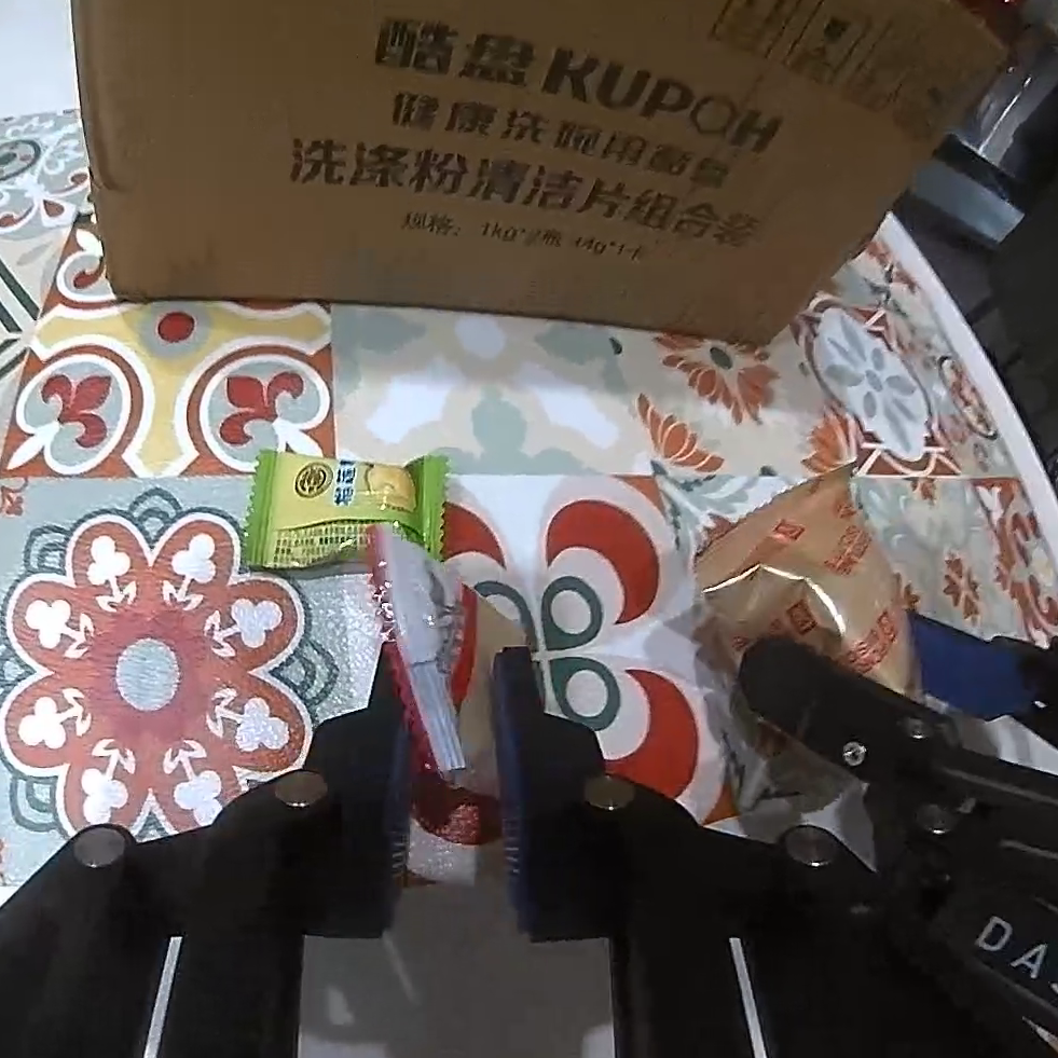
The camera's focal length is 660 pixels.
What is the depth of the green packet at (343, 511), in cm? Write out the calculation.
True size ≈ 4.6 cm
Edges: (248, 509), (443, 514)
Size in the image = √((443 - 248)² + (514 - 509)²) = 195 px
Distance = focal length · true size / size in the image = 660 · 4.6 / 195 = 15.6 cm
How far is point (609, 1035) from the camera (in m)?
0.111
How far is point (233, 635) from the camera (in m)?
0.138
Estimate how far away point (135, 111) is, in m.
0.116
